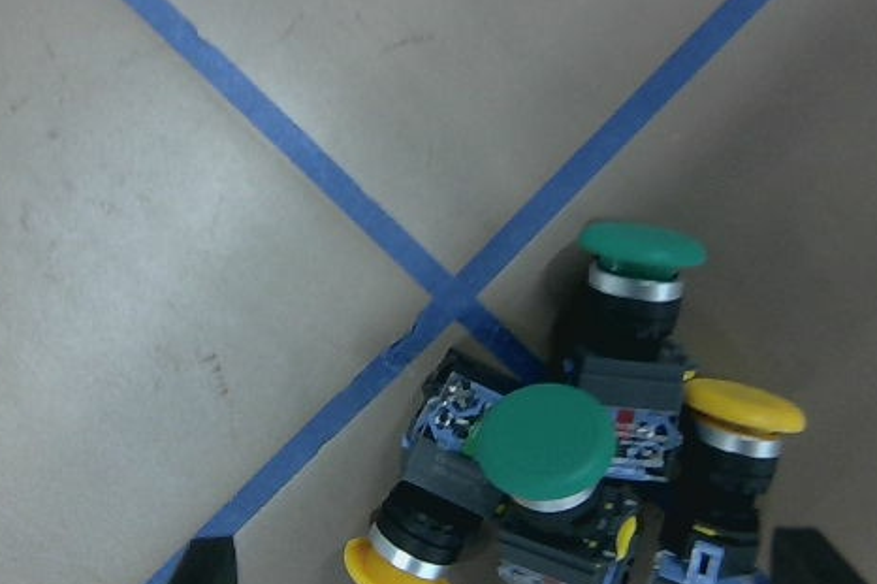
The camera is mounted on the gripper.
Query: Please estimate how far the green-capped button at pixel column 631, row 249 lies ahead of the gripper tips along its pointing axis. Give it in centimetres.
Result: About 10.6 cm along the axis.
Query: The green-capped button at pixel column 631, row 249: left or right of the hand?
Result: From what I can see, right.
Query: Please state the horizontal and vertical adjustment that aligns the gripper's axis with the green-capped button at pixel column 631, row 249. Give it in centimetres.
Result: You'd move 4.7 cm to the right and 4.3 cm up.
